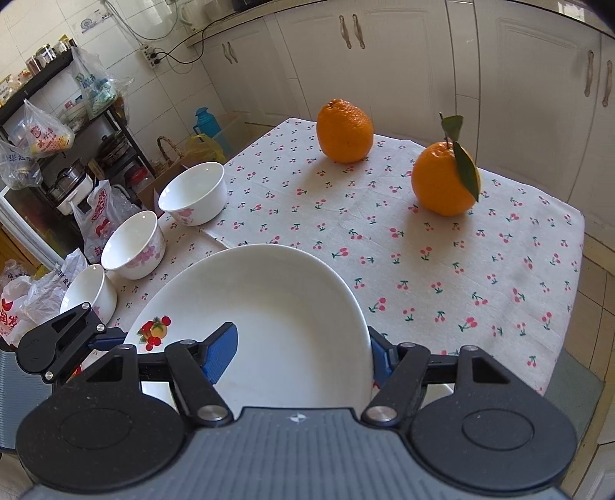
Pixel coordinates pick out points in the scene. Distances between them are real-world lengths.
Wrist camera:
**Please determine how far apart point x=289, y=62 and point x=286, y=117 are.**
0.38 meters.

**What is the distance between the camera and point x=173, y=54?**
1.31 meters.

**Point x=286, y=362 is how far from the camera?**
0.15 meters.

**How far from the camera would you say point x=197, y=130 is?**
1.60 meters.

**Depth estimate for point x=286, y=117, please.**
1.44 meters.

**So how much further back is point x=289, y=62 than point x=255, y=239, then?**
0.72 meters.

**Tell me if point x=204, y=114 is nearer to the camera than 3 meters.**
Yes.

